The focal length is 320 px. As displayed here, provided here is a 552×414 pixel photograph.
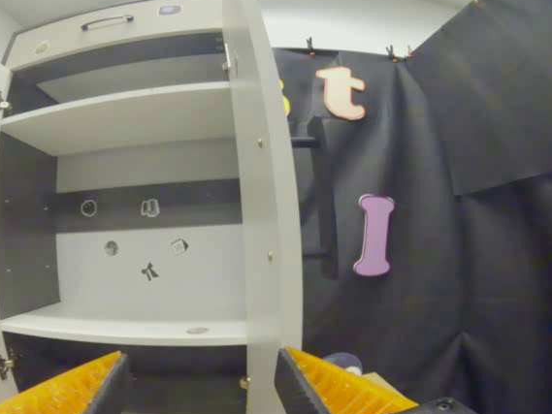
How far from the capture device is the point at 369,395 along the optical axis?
95 millimetres

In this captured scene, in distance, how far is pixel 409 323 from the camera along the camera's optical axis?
1.002 metres

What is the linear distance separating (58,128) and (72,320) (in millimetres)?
445

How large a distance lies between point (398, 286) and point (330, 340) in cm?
31.8

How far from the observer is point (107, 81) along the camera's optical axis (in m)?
0.588

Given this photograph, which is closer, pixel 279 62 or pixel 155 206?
pixel 155 206

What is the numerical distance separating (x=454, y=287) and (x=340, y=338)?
49.7 cm

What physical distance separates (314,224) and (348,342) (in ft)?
1.602

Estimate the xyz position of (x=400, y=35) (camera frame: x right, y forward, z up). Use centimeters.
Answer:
(64.6, 115.2, 89.4)

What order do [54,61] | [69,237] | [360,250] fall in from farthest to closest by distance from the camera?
[360,250]
[69,237]
[54,61]

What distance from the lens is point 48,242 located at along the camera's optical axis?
59.7cm

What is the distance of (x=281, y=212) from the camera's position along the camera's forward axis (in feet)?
0.670

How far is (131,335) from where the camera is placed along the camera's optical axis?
1.342 ft

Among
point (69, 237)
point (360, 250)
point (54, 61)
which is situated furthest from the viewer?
point (360, 250)

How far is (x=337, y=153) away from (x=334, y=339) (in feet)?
2.343

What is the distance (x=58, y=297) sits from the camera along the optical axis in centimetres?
61.4

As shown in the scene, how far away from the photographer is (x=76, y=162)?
0.677 m

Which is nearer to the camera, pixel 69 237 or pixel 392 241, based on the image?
pixel 69 237

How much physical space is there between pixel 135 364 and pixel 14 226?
50.3cm

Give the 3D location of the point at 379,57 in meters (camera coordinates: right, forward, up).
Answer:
(0.476, 1.107, 0.694)

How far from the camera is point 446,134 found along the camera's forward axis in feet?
3.327

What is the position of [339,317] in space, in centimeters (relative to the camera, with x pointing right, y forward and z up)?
(23.4, 99.3, -41.4)

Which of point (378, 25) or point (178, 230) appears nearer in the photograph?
point (178, 230)
